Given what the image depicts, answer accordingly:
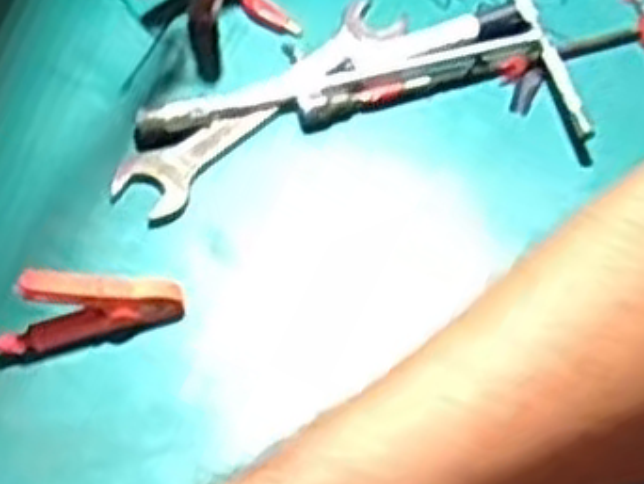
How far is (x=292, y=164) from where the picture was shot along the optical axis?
0.855m

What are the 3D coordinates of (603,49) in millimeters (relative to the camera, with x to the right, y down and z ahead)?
(193, -131, 891)

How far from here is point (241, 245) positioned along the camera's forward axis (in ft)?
2.704

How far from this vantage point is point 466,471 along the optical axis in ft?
1.085

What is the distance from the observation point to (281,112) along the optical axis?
0.850m

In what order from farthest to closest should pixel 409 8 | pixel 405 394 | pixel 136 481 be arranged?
pixel 409 8, pixel 136 481, pixel 405 394

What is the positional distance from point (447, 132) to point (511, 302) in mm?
526

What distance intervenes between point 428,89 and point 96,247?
9.64 inches

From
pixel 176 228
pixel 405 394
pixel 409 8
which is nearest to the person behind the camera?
pixel 405 394

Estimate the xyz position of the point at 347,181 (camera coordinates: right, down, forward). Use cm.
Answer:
(1.7, -4.0, 86.5)

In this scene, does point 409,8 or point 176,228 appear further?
point 409,8

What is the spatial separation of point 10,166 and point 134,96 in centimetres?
9.6

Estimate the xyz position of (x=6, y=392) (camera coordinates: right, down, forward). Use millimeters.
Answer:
(-188, 90, 768)

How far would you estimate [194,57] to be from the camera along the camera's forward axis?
88.5 centimetres

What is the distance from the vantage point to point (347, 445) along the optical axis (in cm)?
32.5

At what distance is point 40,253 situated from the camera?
2.646 feet

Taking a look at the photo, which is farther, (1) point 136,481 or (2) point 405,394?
(1) point 136,481

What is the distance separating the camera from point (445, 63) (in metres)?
0.872

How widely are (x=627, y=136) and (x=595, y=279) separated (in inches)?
20.52

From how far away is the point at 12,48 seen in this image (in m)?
0.877

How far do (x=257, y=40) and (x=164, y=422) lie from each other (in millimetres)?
282

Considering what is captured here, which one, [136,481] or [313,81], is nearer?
[136,481]

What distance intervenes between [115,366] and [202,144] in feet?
0.536
